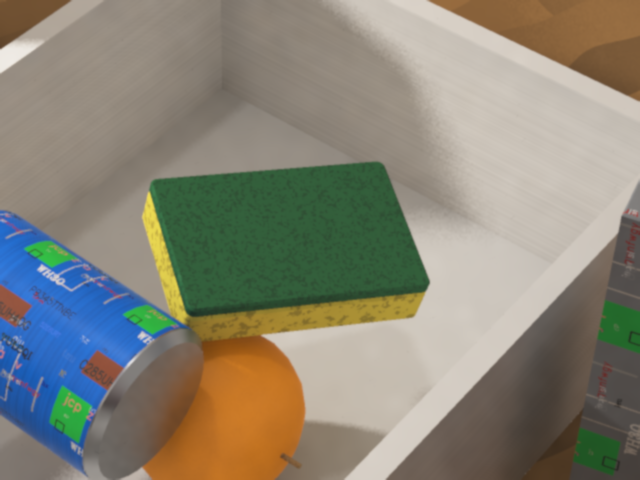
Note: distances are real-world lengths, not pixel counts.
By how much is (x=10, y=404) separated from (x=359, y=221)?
7.26 inches

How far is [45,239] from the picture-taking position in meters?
0.782

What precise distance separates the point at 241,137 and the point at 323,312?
0.235 meters

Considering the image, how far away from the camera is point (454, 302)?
37.23 inches

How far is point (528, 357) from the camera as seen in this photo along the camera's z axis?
79.4 centimetres

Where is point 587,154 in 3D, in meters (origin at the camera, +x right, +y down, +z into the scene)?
(0.131, -0.042, 0.905)

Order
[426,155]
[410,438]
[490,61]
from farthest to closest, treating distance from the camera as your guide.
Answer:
[426,155]
[490,61]
[410,438]

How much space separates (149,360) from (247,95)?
0.340 metres

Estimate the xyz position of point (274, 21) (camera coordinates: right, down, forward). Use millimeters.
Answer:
(-25, -118, 997)

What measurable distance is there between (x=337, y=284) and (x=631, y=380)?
0.458 ft

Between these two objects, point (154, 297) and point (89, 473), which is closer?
point (89, 473)

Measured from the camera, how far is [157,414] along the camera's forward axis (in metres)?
0.767

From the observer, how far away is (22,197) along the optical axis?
0.946 m

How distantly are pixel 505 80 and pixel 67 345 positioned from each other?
11.25 inches

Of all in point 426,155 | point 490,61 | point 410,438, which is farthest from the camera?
point 426,155

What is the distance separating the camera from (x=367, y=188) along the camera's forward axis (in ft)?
2.802

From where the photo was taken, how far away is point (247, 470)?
0.807m

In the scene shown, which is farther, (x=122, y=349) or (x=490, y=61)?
(x=490, y=61)

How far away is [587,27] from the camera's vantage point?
43.95 inches

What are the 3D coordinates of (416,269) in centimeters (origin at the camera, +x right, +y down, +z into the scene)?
(4.3, 1.3, 83.0)

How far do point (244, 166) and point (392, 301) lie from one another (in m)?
0.212

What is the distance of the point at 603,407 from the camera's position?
0.770m
